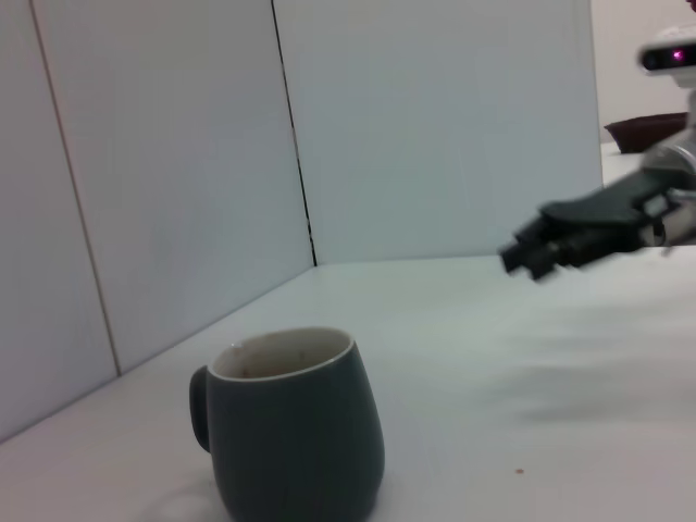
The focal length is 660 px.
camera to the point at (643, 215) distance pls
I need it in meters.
Its depth is about 0.417 m.
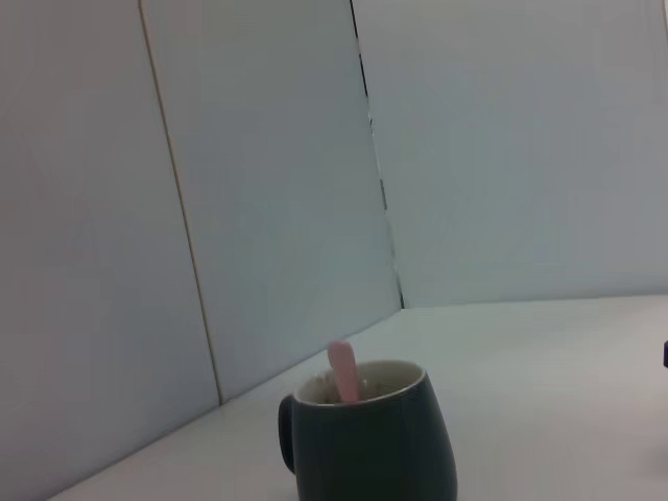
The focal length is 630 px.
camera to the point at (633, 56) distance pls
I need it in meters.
Its depth is about 0.773 m.
